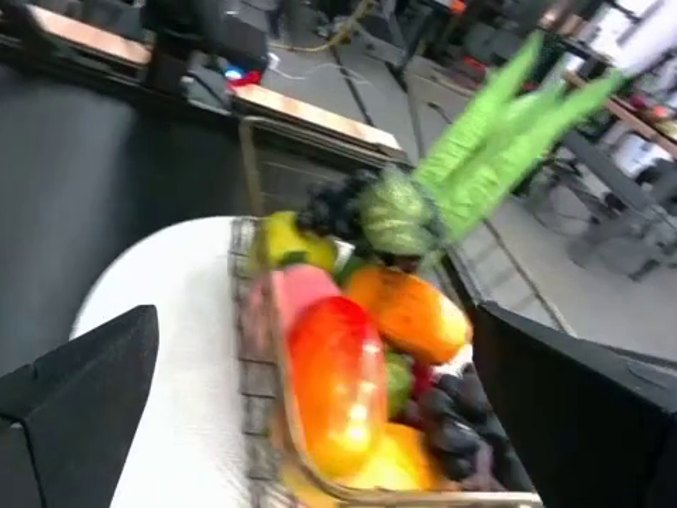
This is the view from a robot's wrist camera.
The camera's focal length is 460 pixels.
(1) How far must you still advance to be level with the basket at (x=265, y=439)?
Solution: 141 mm
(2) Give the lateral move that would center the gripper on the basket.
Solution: 20 mm to the left
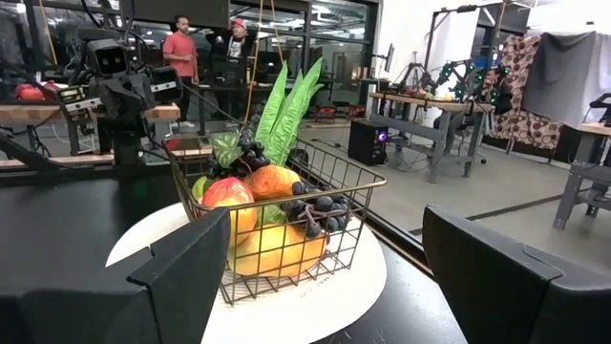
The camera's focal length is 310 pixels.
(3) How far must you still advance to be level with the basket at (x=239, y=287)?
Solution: 184 mm
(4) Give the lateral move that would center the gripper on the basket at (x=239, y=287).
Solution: 83 mm to the left
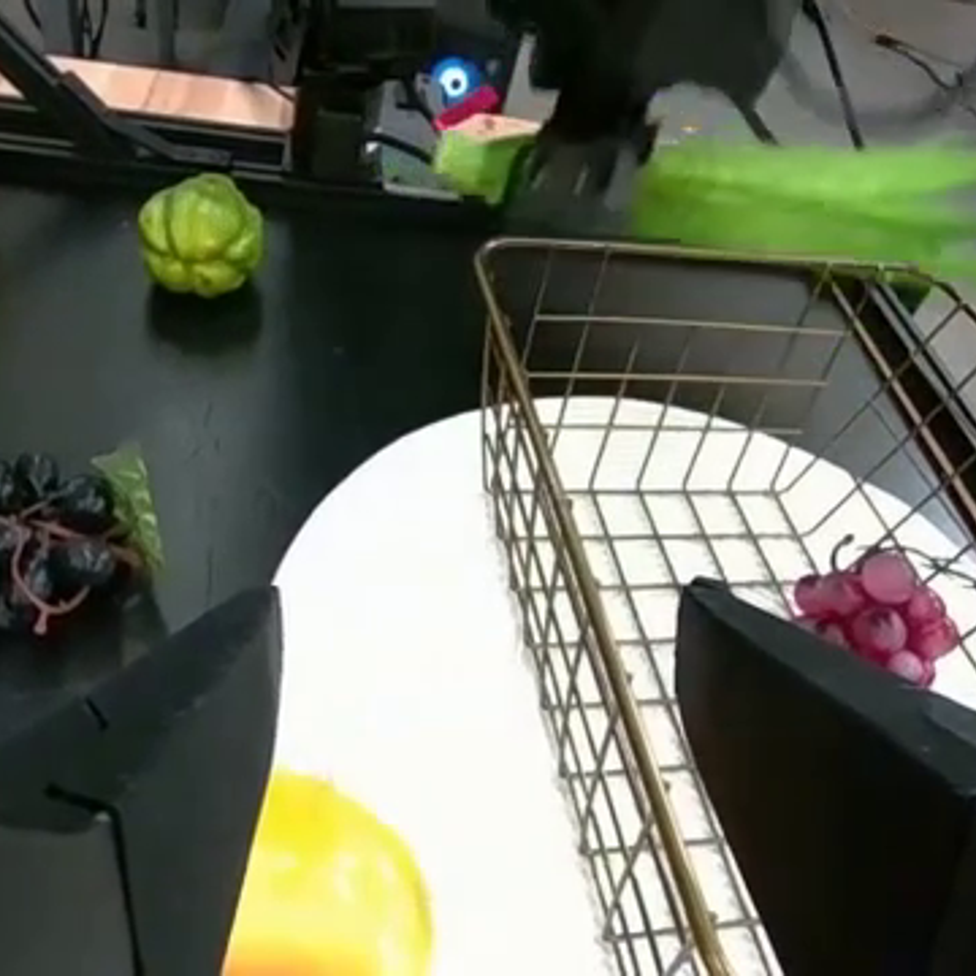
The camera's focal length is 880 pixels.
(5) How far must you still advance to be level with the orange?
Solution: 84 mm
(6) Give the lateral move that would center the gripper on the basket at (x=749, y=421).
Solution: 178 mm to the right
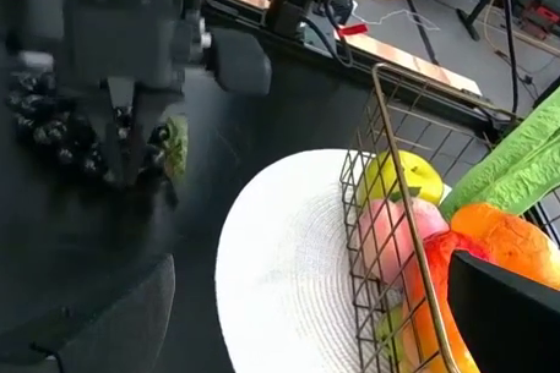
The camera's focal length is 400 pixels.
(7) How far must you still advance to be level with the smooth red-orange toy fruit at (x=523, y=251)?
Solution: 156 mm
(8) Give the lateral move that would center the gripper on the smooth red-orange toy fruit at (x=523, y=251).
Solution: 161 mm to the right
